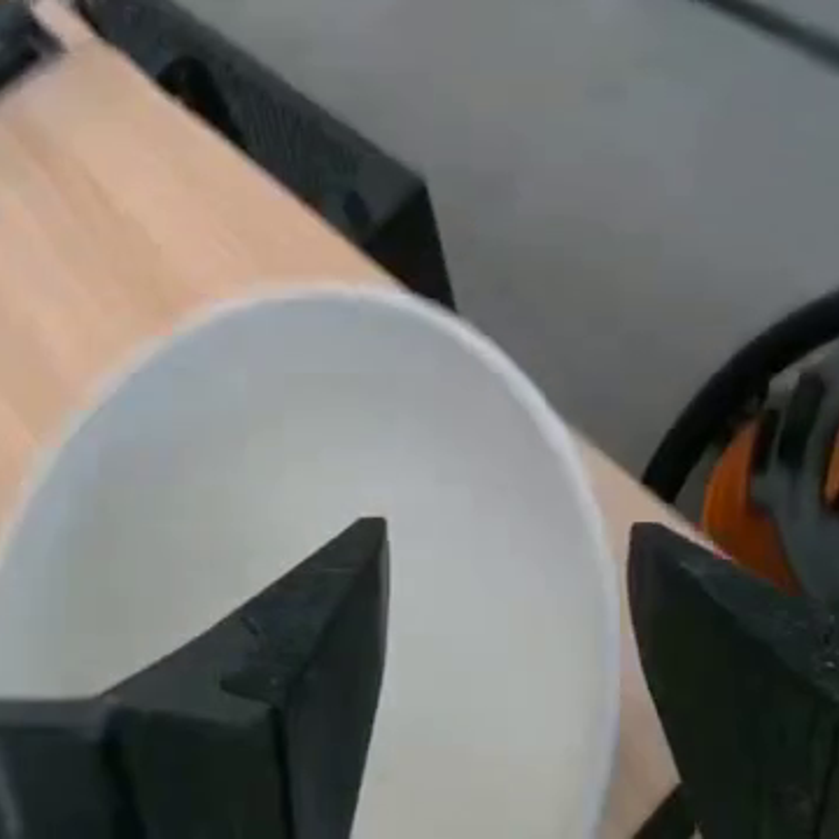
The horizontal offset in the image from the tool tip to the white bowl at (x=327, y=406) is 4 cm left.
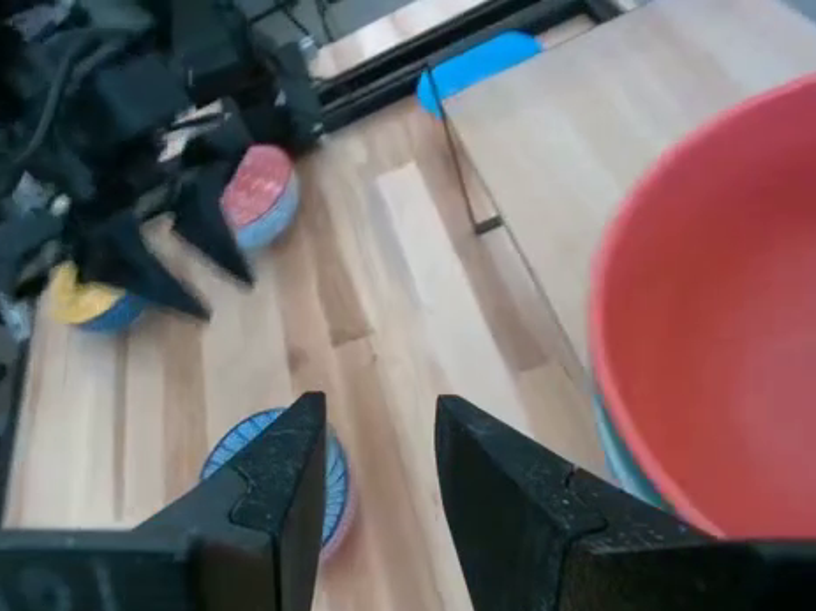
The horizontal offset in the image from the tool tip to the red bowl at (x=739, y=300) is 13 cm right.
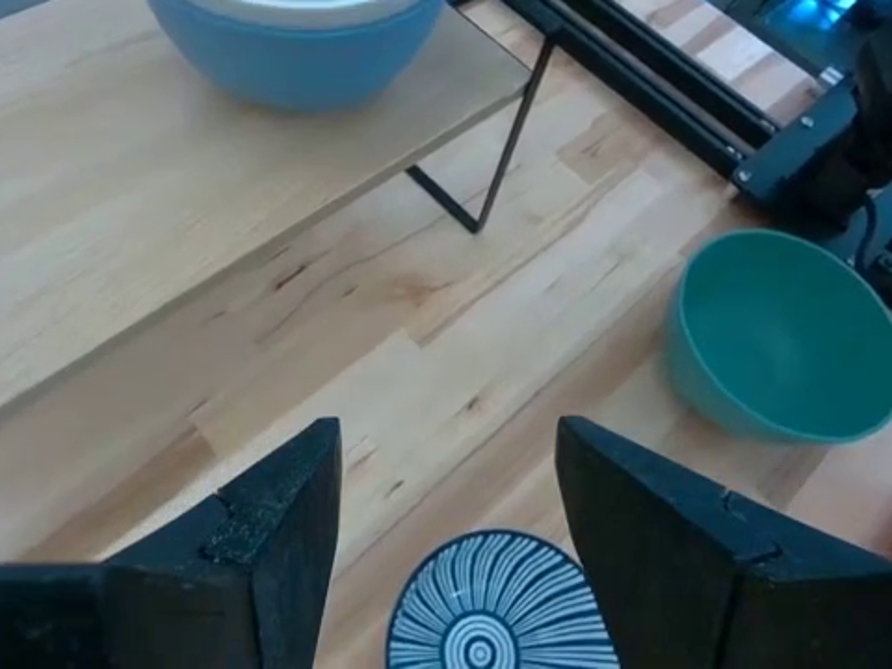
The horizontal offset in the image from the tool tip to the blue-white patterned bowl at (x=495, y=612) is 5 cm right.
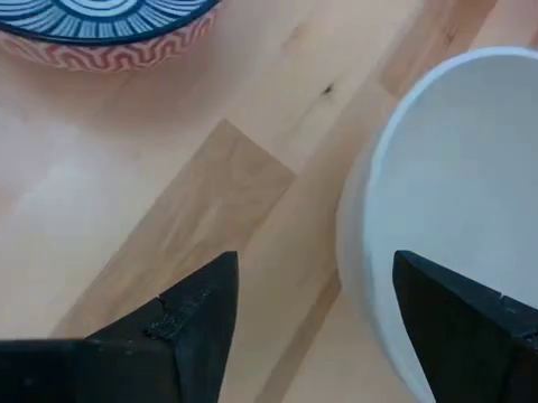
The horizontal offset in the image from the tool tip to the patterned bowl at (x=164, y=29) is 5 cm left.
